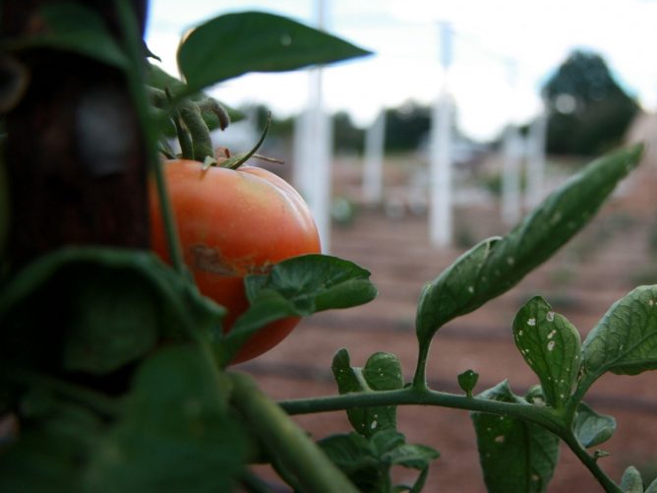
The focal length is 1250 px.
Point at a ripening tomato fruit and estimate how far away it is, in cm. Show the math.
Position in the image: (233, 234)
Opposite edges: (196, 161), (284, 337)
Span in pixels = √((284 − 196)² + (337 − 161)²) = 197 px
True span ≈ 7.1 cm
Distance from the camera = focal length × true span / span in pixels = 1250 × 7.1 / 197 = 45.1 cm
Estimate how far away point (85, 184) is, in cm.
36.9
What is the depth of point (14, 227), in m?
0.371
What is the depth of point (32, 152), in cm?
36.8
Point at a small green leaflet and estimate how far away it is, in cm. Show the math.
Position in the image: (521, 245)
Opposite edges: (415, 330), (641, 149)
Span in pixels = √((641 − 415)² + (330 − 149)²) = 290 px
True span ≈ 9.1 cm
Distance from the camera = focal length × true span / span in pixels = 1250 × 9.1 / 290 = 39.2 cm
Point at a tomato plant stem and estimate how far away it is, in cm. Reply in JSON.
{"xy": [148, 121], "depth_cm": 36.0}
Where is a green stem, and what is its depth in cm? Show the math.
Position in the image: (426, 400)
Opposite edges: (278, 401), (560, 417)
Span in pixels = √((560 − 278)² + (417 − 401)²) = 282 px
True span ≈ 10.2 cm
Distance from the camera = focal length × true span / span in pixels = 1250 × 10.2 / 282 = 45.2 cm
